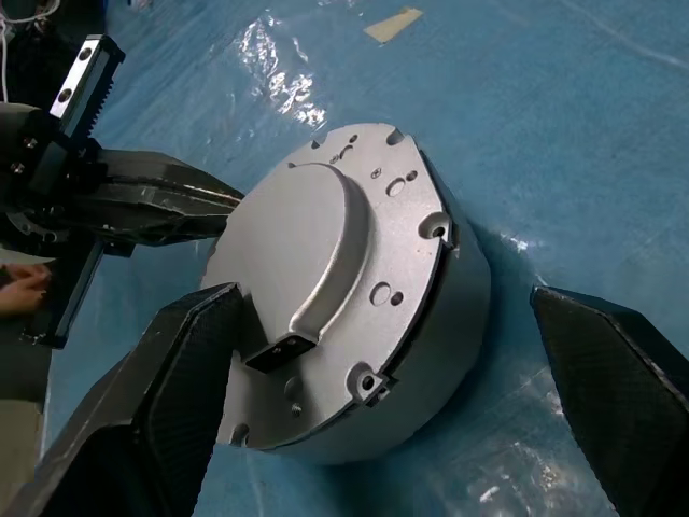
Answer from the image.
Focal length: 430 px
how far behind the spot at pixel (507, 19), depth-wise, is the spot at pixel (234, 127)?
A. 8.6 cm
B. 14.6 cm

A. 8.6 cm

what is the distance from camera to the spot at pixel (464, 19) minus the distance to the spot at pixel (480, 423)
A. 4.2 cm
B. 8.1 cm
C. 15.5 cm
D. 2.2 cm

B. 8.1 cm

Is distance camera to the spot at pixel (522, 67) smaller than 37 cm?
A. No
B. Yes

B. Yes

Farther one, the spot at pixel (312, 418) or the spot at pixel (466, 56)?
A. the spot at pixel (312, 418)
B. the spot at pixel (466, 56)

B. the spot at pixel (466, 56)

